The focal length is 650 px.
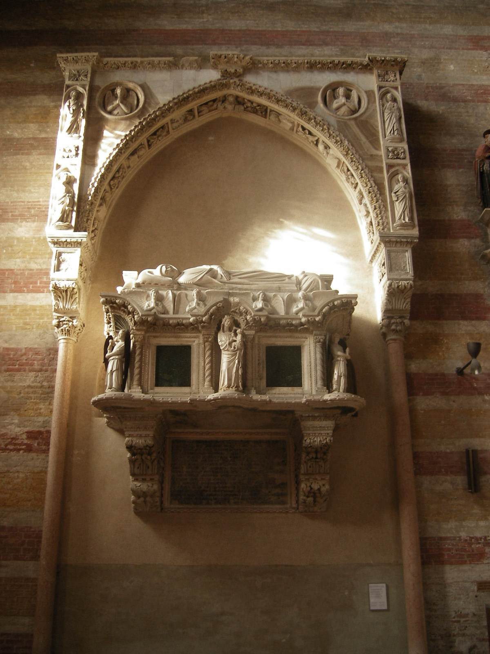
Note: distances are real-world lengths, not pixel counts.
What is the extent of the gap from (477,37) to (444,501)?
6673 mm

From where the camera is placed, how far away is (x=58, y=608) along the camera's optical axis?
270 inches

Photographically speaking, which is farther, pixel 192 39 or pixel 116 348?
pixel 192 39

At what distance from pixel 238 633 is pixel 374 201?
5.23m

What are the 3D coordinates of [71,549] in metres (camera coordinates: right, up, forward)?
(-1.88, -2.41, 7.05)

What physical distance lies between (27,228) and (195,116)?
2.74m

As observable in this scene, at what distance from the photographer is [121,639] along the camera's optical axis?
22.1 feet

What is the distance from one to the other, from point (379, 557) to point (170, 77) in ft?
21.8

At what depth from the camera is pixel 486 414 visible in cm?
760

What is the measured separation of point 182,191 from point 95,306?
6.55ft

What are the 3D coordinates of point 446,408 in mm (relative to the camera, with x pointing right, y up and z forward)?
(2356, -954, 7617)

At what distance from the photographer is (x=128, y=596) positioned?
22.6ft

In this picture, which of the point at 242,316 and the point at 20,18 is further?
the point at 20,18

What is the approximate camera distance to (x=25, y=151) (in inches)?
341

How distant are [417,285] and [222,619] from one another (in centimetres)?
451

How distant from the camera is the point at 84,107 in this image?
8523 mm

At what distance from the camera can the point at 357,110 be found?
343 inches

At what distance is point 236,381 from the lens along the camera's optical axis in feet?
21.8

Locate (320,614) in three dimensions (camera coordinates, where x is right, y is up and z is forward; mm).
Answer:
(800, -3038, 6867)

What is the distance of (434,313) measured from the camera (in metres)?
8.02
